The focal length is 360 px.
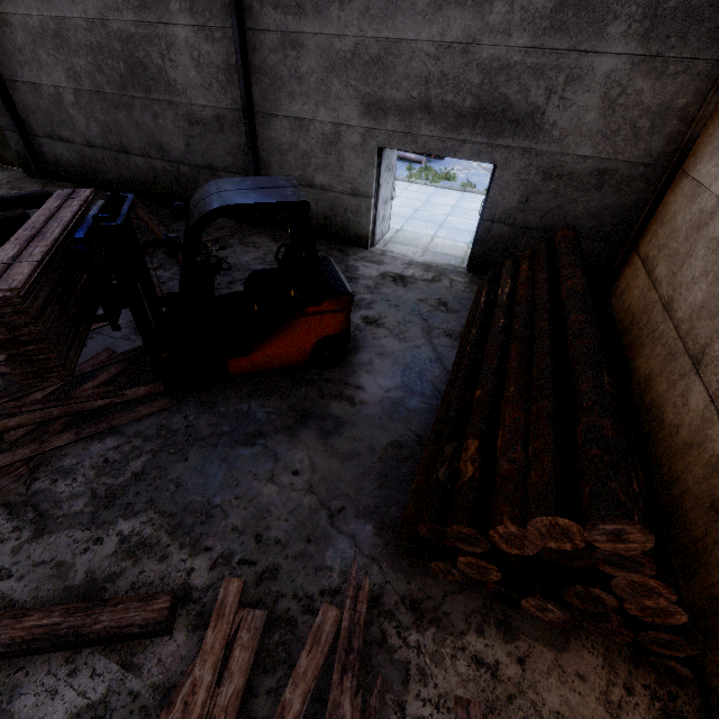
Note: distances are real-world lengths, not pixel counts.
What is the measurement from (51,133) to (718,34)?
14891 mm

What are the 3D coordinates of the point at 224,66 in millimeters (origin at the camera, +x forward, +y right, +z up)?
(7512, -2829, 6115)

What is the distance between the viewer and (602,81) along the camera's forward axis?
5574mm

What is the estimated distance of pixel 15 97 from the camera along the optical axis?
395 inches

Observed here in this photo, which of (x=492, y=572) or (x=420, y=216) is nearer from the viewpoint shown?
(x=492, y=572)

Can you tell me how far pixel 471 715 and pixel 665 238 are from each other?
6645mm

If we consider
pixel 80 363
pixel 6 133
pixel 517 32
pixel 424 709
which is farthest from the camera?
pixel 6 133

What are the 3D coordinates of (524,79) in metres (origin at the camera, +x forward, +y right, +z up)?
(5.89, 2.70, 4.60)

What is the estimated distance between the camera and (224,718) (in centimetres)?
247

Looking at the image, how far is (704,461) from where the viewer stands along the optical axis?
344 centimetres

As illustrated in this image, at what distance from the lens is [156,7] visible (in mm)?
7324

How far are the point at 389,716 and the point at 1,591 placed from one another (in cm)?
329

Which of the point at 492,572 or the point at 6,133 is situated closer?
the point at 492,572

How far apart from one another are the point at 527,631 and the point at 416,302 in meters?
5.22

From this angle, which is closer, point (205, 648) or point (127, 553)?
point (205, 648)

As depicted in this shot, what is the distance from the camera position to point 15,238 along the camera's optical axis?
3436mm

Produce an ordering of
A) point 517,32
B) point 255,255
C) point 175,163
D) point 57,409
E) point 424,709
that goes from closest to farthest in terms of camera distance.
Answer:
point 424,709
point 57,409
point 517,32
point 255,255
point 175,163

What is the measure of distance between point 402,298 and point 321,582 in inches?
203

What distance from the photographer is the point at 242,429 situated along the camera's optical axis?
4.42 m

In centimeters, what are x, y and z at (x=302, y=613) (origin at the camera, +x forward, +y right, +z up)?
(302, -48, -214)

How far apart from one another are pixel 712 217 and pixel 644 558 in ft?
15.4

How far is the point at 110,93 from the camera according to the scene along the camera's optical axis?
8859 millimetres

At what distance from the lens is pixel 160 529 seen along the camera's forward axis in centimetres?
346
